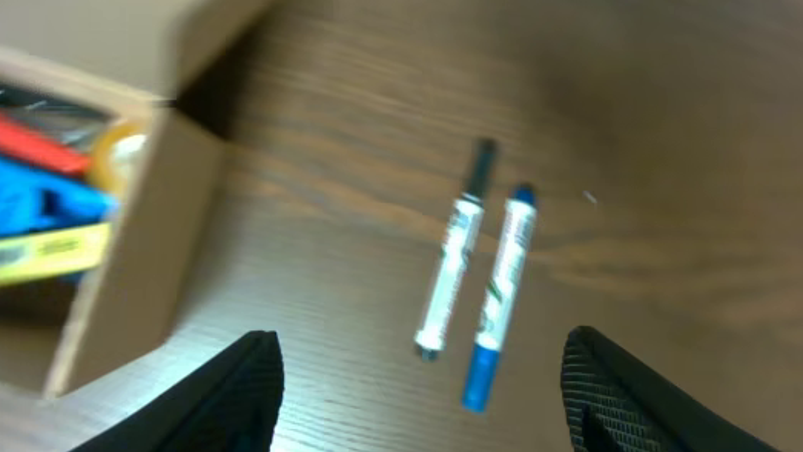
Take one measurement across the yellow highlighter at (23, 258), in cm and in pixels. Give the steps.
True span ≈ 2.4 cm
Edge pixels: (19, 237), (27, 279)
Span in the image = √((27 - 19)² + (279 - 237)²) = 43 px
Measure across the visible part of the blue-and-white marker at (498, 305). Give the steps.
True span ≈ 14.8 cm
Edge pixels: (474, 411), (527, 185)
Span in the image = √((527 - 474)² + (411 - 185)²) = 232 px
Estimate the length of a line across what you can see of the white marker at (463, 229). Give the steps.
True span ≈ 14.8 cm
Edge pixels: (424, 359), (490, 140)
Span in the image = √((490 - 424)² + (359 - 140)²) = 229 px
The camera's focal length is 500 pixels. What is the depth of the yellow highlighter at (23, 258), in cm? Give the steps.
Depth = focal length × true span / span in the image = 500 × 2.4 / 43 = 27.9 cm
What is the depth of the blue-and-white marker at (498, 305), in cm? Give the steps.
Depth = focal length × true span / span in the image = 500 × 14.8 / 232 = 31.9 cm
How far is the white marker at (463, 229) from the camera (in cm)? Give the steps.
Depth = focal length × true span / span in the image = 500 × 14.8 / 229 = 32.3 cm
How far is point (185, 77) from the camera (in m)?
0.24
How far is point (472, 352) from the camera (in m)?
0.32
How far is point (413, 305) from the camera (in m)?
0.32
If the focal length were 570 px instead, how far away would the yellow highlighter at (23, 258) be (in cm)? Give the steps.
Depth = focal length × true span / span in the image = 570 × 2.4 / 43 = 31.8 cm
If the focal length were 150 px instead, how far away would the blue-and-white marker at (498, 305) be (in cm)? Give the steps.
Depth = focal length × true span / span in the image = 150 × 14.8 / 232 = 9.6 cm
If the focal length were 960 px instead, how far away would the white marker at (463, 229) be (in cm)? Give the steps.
Depth = focal length × true span / span in the image = 960 × 14.8 / 229 = 62.0 cm
